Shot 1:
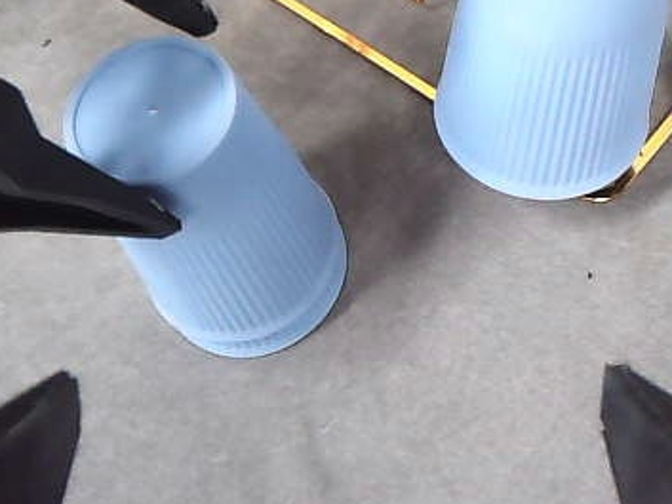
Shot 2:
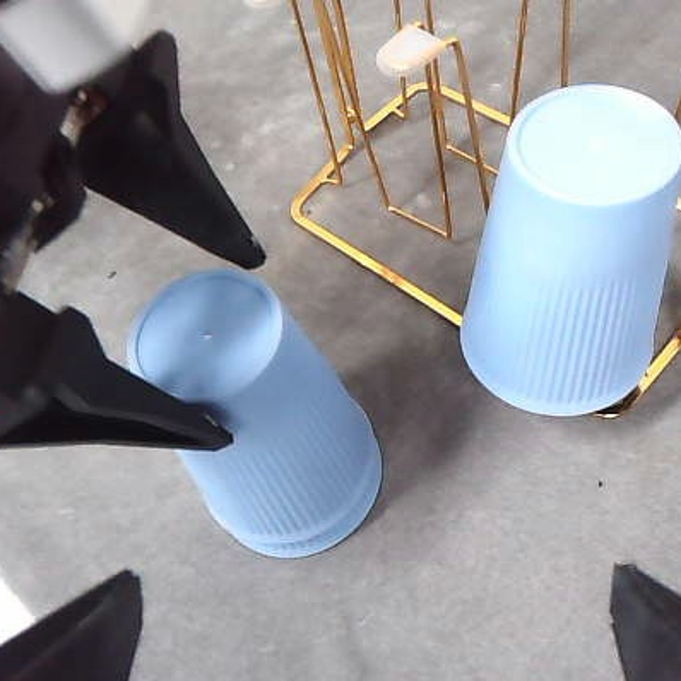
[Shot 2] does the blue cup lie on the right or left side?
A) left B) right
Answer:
A)
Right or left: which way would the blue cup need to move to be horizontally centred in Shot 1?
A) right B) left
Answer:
A)
